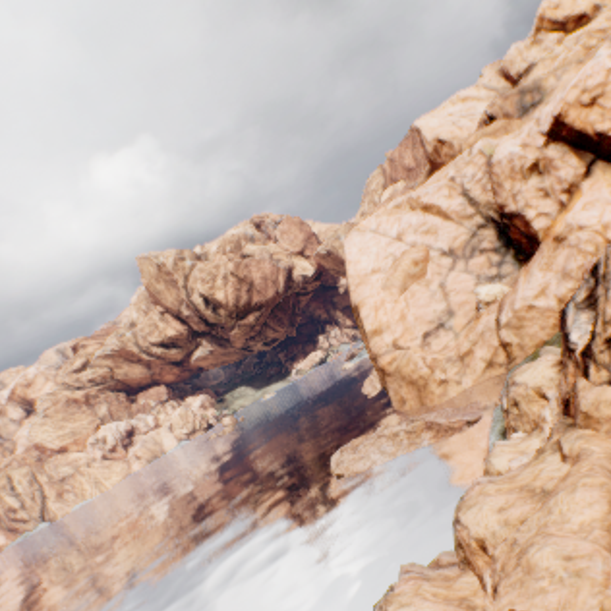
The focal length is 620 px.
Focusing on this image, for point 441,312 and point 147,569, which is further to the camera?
point 441,312

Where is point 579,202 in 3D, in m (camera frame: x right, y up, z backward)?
(24.28, 8.71, -56.20)

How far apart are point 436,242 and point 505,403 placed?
35.3 m

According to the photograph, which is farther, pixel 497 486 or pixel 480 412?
pixel 480 412

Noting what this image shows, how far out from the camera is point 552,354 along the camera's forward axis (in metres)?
37.9

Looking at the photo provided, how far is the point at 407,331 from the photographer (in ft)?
218

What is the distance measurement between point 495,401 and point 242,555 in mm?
23132

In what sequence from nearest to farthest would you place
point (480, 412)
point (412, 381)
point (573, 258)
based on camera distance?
point (480, 412), point (573, 258), point (412, 381)

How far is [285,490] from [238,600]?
20.2 meters

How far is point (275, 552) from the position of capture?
41.3 m

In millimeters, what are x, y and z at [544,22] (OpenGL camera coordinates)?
(29471, 33989, -81224)

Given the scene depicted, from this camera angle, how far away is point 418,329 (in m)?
66.5

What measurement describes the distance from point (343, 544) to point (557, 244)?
34.3 m

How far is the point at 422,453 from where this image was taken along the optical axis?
149 ft

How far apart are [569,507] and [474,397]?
34504 mm

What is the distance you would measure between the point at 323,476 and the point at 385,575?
24.3m

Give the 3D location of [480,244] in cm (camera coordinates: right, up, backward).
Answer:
(1882, 602, -6751)

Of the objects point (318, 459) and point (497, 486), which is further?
point (318, 459)

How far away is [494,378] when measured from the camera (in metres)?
55.7

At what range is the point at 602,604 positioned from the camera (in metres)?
15.4

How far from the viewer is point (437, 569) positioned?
87.8 ft

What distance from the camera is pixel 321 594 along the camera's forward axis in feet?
102

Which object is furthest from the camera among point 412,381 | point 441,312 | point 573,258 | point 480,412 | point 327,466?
point 441,312
